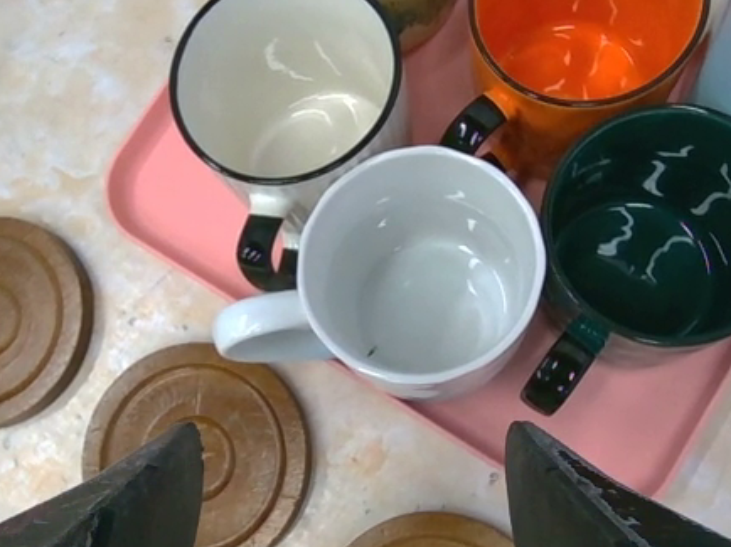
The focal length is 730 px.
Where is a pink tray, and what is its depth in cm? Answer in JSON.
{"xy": [632, 418], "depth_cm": 32.4}
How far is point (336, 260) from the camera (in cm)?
29.1
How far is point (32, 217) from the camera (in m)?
0.385
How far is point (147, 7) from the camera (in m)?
0.398
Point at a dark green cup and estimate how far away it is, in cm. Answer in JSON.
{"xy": [672, 207], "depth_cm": 31.7}
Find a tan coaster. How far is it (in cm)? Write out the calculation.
Pixel: (231, 396)
Opposite edges: (126, 372), (288, 529)
Span in the image = √((288 − 126)² + (529 − 372)²) = 226 px
Actual span ≈ 11.0 cm
Depth = focal length × actual span / span in the image = 730 × 11.0 / 226 = 35.5 cm
